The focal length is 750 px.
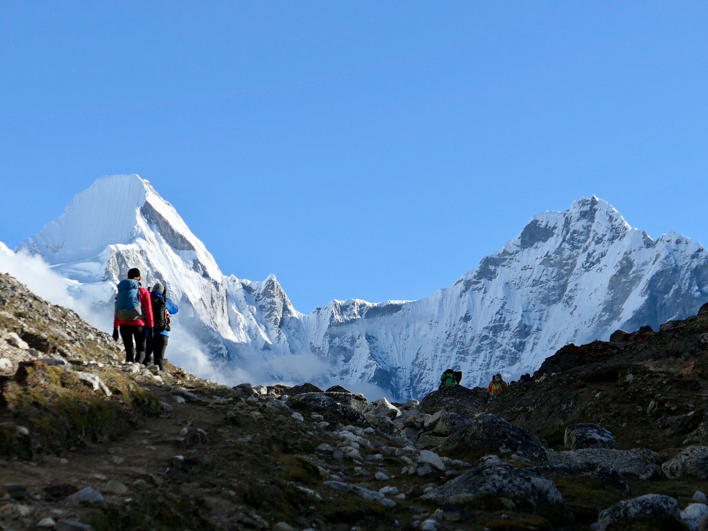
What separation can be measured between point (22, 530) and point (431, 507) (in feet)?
18.9

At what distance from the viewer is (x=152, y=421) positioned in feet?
42.4

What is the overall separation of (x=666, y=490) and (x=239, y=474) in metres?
7.37

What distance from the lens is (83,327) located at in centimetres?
2255

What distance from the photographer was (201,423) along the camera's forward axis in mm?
13589

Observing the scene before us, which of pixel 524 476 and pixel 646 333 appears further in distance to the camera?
pixel 646 333

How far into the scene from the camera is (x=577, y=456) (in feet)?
50.4

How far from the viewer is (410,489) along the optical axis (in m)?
11.6

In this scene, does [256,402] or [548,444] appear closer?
[256,402]

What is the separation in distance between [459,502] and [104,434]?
5199mm

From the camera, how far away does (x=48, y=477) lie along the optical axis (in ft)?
26.8

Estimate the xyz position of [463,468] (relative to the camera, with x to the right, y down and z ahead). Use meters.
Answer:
(2.00, 3.69, 13.62)

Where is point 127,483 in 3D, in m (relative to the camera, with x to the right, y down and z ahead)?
(-2.61, 2.51, 8.59)

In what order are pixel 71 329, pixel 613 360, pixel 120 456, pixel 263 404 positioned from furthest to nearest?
1. pixel 613 360
2. pixel 71 329
3. pixel 263 404
4. pixel 120 456

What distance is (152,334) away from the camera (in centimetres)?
1949

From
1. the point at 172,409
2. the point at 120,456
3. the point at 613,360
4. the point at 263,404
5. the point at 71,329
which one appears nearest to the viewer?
the point at 120,456

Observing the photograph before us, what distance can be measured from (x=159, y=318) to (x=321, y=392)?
8.59m

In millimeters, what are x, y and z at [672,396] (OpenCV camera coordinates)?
(9780, 4018, 23074)

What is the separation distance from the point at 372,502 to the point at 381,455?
399 centimetres

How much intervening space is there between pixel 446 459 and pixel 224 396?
563 cm

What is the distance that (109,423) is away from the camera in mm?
11176

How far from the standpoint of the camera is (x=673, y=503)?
420 inches

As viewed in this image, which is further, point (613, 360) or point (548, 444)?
point (613, 360)
